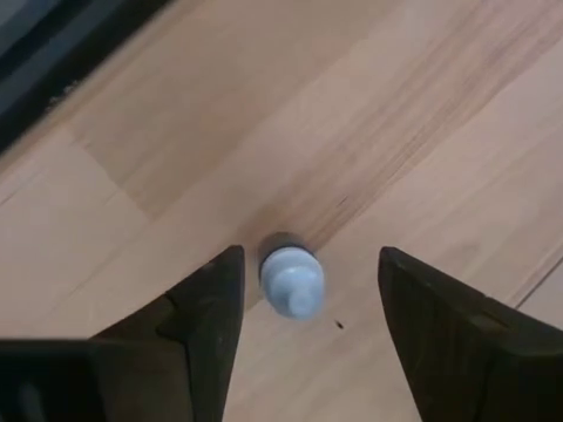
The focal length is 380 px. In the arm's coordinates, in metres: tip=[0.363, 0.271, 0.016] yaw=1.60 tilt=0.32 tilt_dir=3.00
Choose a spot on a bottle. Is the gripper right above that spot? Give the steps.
Bottle: at (291, 271)
Going straight down, the gripper lands at: (313, 276)
Error right in the picture ≈ -0.007 m
Error up in the picture ≈ 0.002 m
Picture right, in the arm's axes = (cos(yaw), sin(yaw)) = (cos(1.60), sin(1.60)) = (-0.029, 1.000)
Picture up, in the arm's axes = (-sin(yaw), cos(yaw)) = (-1.000, -0.029)
Move = error right × picture right + error up × picture up = -0.007 × (-0.029, 1.000) + 0.002 × (-1.000, -0.029) = (-0.002, -0.007) m
Target = tip + move = (0.363, 0.271) + (-0.002, -0.007) = (0.361, 0.264) m
Distance to move = √((-0.002)² + (-0.007)²) = 0.007 m
Lined up (within 0.02 m)? 0.007 < 0.02, so yes
